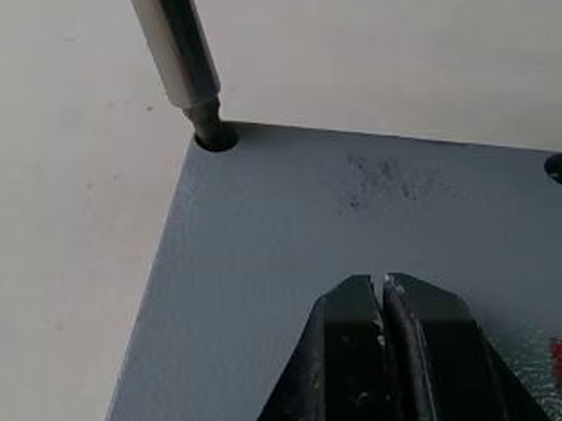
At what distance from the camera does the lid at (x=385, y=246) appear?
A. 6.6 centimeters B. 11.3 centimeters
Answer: B.
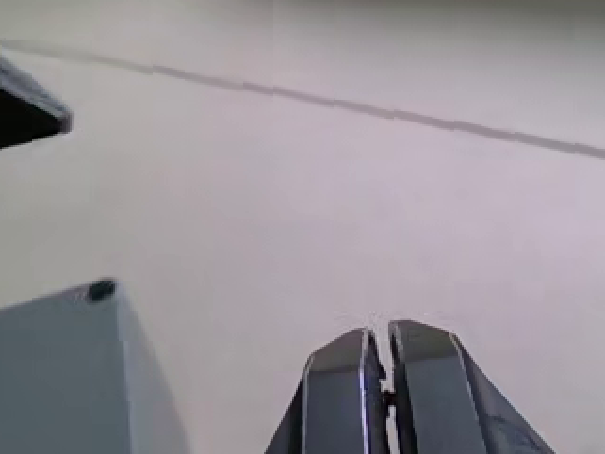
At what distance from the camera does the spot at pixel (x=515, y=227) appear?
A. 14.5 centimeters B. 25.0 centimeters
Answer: B.
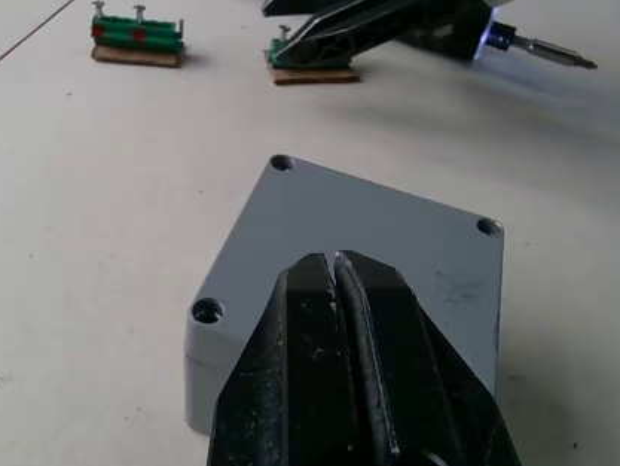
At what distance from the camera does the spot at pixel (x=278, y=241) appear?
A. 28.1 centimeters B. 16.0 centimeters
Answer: B.
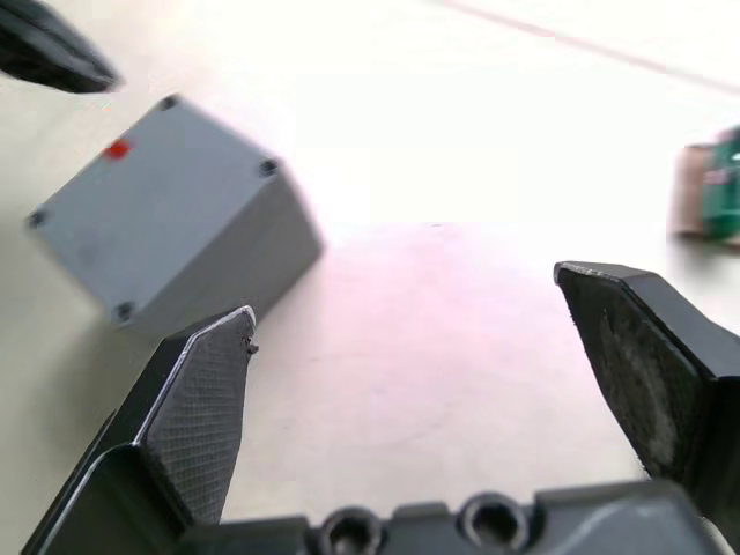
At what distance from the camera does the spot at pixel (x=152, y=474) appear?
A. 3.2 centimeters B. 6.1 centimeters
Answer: B.
